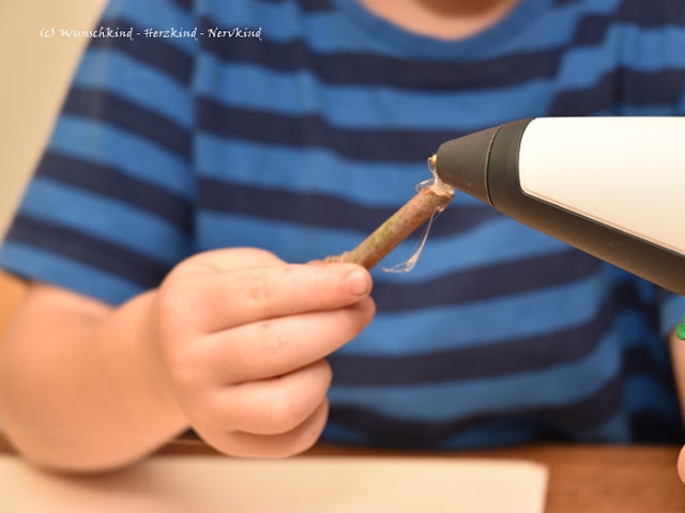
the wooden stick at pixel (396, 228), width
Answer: 7 millimeters.
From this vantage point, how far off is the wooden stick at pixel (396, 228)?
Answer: 301 millimeters.
